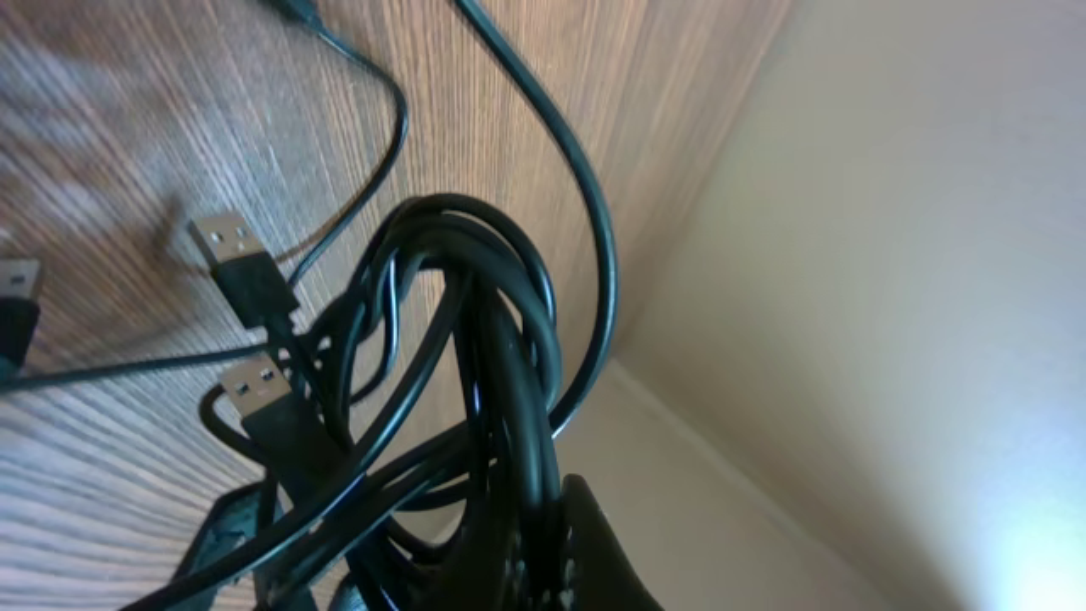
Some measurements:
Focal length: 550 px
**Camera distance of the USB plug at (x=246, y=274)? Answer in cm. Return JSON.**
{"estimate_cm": 14.7}

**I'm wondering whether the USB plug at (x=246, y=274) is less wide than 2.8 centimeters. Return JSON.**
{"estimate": true}

